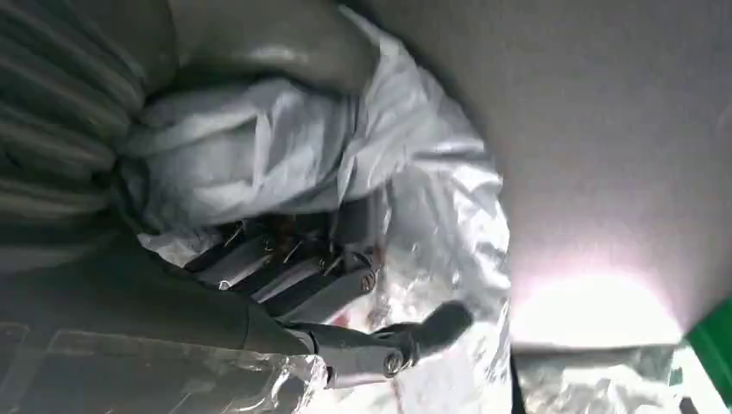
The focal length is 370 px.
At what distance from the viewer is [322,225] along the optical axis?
0.15 m

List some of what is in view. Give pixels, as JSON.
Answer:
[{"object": "parcel", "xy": [258, 164]}]
